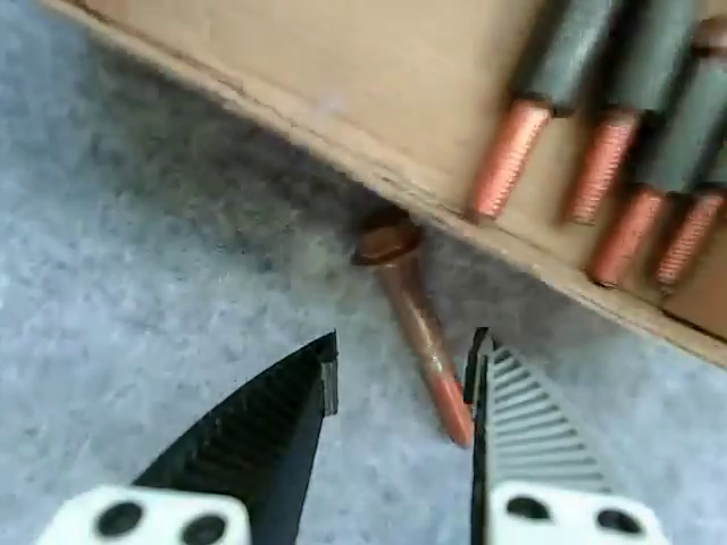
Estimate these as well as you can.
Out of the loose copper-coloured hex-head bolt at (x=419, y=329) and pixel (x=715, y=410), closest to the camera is the loose copper-coloured hex-head bolt at (x=419, y=329).
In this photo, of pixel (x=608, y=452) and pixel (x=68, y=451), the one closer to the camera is pixel (x=68, y=451).
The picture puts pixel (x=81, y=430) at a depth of 5.4 inches.
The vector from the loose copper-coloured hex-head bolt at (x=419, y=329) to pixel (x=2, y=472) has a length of 4.7 inches.
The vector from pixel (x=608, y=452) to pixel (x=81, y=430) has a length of 6.1 inches.
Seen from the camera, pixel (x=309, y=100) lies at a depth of 5.0 inches.
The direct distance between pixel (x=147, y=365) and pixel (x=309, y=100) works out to 3.2 inches.
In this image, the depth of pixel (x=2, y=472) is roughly 5.4 inches.
